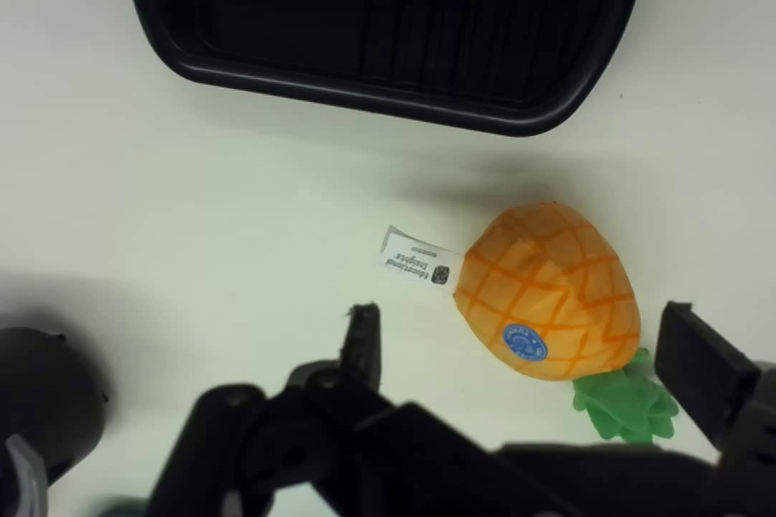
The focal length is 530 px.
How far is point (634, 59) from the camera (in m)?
0.277
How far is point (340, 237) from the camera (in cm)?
32.9
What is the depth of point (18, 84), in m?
0.331
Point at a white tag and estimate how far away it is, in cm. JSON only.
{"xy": [417, 259], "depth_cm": 32.6}
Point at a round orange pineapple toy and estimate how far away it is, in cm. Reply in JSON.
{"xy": [545, 302], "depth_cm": 22.1}
